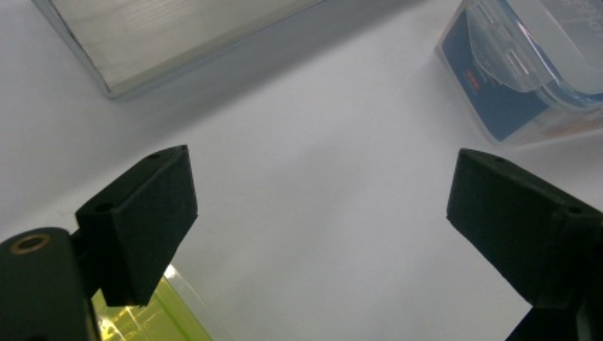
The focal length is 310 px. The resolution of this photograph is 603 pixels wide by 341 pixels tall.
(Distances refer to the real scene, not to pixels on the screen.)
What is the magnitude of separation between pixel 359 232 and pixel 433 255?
48mm

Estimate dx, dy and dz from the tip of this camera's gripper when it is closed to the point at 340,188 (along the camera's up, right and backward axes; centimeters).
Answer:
(-1.6, 2.1, -9.7)

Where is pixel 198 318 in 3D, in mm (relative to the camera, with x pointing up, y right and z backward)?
(-79, -55, -164)

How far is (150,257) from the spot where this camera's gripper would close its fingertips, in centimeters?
5.9

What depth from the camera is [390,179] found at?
0.693 feet

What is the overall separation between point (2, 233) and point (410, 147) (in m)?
0.258

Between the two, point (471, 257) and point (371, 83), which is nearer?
point (471, 257)

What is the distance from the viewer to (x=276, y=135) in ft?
0.709

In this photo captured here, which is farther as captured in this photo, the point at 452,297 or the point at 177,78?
the point at 177,78

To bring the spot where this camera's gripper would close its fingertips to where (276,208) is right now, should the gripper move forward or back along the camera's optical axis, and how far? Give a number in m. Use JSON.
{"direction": "forward", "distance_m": 0.087}

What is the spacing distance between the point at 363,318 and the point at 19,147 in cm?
23.5

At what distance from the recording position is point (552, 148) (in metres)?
0.236

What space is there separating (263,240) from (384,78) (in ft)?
0.523

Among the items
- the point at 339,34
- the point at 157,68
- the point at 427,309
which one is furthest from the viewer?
the point at 339,34

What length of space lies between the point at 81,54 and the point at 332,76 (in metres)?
0.180

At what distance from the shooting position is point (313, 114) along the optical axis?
22.7cm

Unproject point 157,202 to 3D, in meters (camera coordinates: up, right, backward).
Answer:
(-0.008, -0.037, -0.080)

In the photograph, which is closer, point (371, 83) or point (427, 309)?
point (427, 309)

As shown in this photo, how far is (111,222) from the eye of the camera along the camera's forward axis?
0.065 meters

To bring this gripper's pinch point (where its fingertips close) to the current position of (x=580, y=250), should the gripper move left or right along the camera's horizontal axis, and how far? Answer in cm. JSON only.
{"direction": "right", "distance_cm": 5.5}

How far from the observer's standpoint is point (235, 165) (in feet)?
0.667

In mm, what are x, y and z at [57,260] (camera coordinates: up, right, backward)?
(-17, -47, -59)

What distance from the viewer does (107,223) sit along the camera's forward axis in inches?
2.57

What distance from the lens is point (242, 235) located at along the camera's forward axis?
185mm

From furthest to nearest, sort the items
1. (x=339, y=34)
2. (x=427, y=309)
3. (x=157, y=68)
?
(x=339, y=34) → (x=157, y=68) → (x=427, y=309)

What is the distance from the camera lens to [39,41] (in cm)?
22.5

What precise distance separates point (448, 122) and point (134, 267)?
0.232 m
